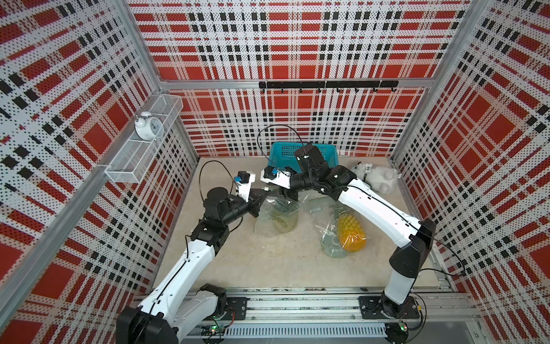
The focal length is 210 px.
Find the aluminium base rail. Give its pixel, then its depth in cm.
(304, 315), 74.1 cm
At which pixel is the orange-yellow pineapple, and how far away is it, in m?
(352, 232), 0.826 m
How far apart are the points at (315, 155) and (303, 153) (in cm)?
3.2
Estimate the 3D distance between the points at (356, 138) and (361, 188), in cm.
76.2
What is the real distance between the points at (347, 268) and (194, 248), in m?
0.599
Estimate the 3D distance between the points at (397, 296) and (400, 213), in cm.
30.7
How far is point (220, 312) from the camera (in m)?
0.670
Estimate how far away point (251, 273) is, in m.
0.833
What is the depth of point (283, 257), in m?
0.869
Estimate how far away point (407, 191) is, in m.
1.147
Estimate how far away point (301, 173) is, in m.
0.621
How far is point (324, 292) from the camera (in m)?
0.805
